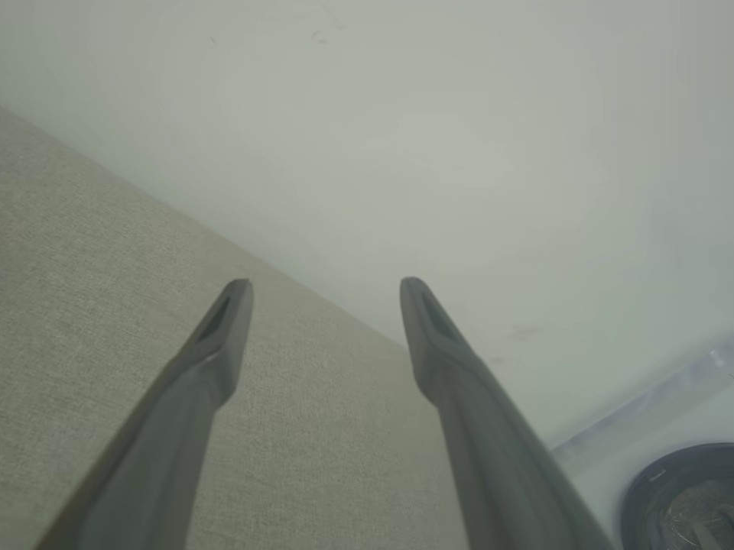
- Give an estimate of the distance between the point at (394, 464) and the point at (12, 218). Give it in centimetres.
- ~37 cm
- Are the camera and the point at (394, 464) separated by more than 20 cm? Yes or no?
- yes
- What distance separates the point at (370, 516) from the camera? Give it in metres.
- About 0.29 m from the camera.
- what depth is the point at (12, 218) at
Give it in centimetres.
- It's 24 cm away.
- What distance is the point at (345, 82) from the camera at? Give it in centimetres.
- It's 52 cm away.
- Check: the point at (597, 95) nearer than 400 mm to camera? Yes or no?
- no
